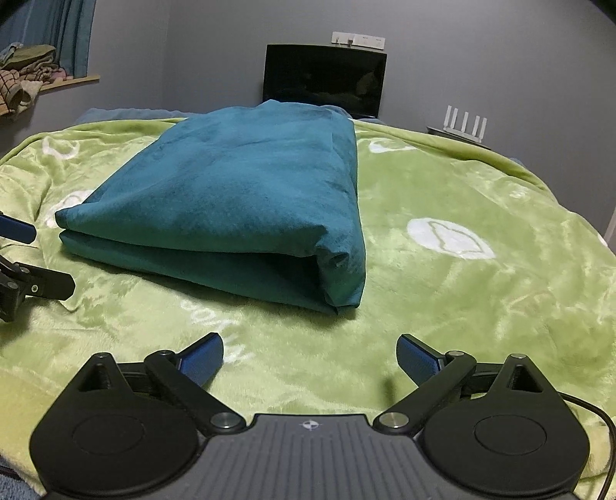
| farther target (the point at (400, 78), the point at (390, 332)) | The point at (400, 78). |
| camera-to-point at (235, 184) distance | 18.9 cm. |
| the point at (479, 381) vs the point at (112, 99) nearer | The point at (479, 381). |
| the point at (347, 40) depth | 143.0 cm. |
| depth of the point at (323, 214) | 18.5 cm. |
